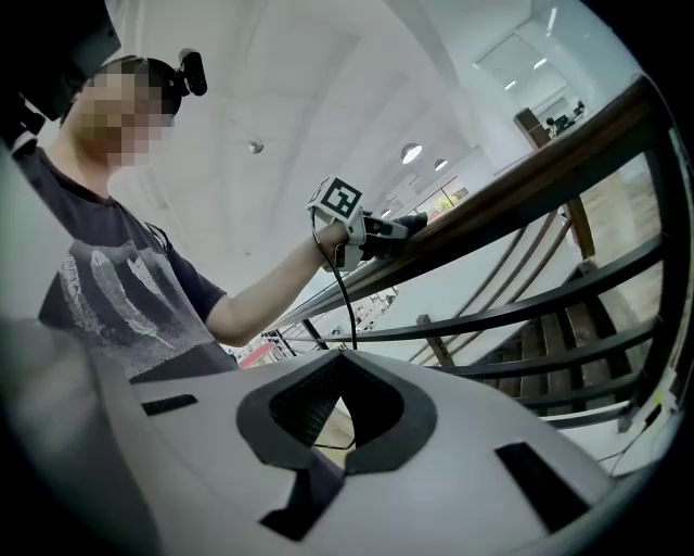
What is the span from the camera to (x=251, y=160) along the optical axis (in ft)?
7.368

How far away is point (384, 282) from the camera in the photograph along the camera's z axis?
0.421m

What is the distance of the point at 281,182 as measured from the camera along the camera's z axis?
311.2cm

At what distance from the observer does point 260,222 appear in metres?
3.715

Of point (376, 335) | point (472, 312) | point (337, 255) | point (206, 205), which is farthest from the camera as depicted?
point (206, 205)

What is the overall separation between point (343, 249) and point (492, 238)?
0.865ft

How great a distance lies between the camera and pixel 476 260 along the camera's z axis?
1410 millimetres

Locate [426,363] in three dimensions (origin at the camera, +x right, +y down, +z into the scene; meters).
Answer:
(1.405, 1.537, 2.477)

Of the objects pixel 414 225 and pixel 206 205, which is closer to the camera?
pixel 414 225

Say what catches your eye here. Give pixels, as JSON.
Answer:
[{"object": "handrail", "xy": [531, 175]}]

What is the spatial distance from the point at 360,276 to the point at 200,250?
4392 millimetres

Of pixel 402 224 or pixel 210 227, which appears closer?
pixel 402 224

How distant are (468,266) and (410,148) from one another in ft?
9.033

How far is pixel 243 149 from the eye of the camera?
1.986 meters

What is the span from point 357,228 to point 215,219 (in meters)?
3.869

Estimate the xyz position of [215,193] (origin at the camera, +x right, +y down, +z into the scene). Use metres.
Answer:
(-2.376, -1.473, 2.333)

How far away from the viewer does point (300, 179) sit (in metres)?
3.338

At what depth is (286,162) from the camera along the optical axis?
2.729 m
